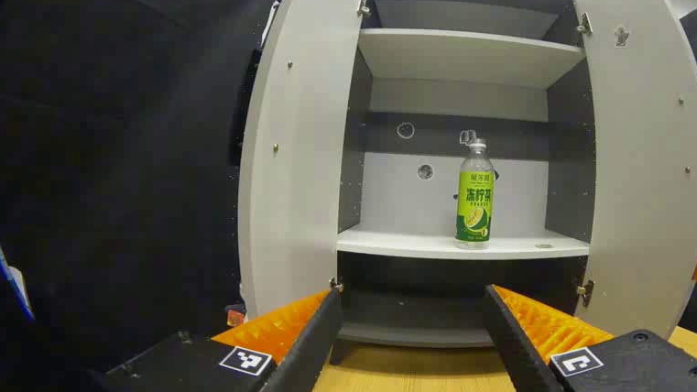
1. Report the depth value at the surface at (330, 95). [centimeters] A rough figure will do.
38 centimeters
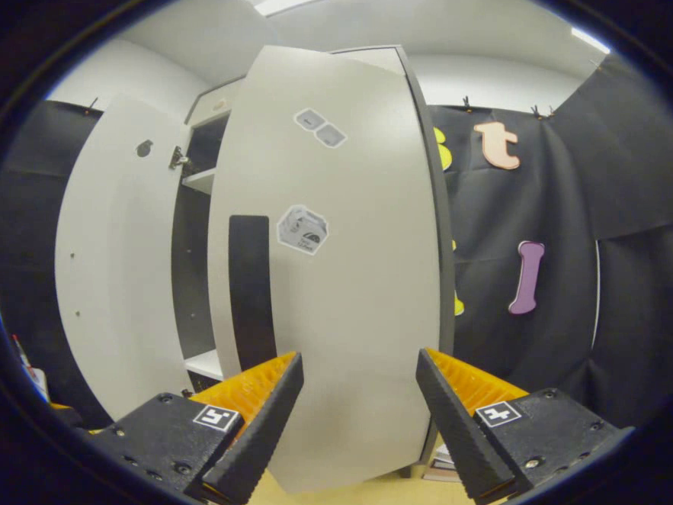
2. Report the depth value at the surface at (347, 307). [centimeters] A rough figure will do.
28 centimeters
